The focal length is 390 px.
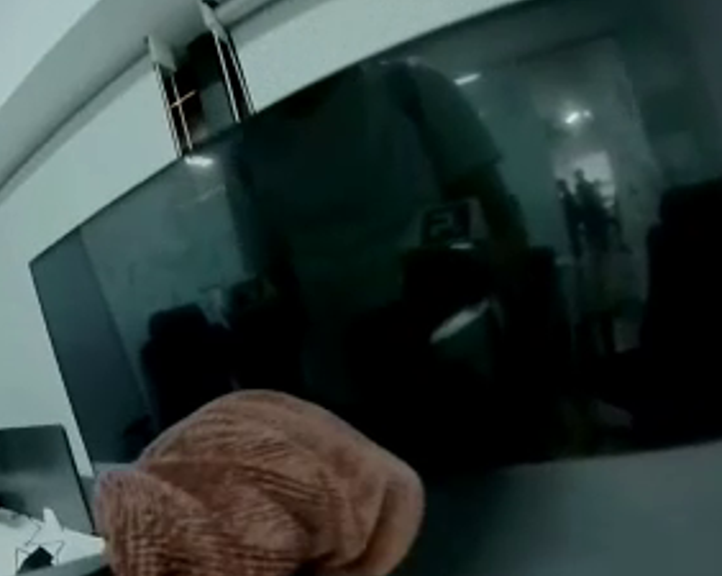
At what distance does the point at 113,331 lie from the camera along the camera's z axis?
0.848 feet

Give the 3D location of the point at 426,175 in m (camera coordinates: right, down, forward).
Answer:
(0.033, -0.054, 0.200)

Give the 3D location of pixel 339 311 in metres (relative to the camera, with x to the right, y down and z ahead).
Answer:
(-0.011, 0.012, 0.215)

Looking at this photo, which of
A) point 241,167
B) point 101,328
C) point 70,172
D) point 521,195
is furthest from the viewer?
point 70,172

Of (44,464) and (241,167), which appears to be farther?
(44,464)

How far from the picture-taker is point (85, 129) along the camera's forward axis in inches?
30.07

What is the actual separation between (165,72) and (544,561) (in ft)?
3.140

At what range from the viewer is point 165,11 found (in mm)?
666

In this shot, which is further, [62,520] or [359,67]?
[62,520]

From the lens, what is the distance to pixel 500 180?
19.3 cm

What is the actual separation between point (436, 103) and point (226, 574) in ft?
0.688

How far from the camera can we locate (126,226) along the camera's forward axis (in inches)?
9.71

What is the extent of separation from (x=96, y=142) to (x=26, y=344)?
0.630 meters

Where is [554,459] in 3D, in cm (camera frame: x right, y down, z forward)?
(10.5, 8.2, 19.5)

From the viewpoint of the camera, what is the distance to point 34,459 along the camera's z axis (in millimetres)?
550

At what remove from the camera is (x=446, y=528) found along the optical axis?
209mm

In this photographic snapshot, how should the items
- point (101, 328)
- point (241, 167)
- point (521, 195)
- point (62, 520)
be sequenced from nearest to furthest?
point (521, 195) < point (241, 167) < point (101, 328) < point (62, 520)

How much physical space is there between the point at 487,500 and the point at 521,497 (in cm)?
1.8

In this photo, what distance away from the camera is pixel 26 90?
646 millimetres

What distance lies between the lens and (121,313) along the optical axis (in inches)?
10.01

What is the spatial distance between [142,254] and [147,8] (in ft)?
2.356

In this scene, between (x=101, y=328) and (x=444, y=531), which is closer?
(x=444, y=531)
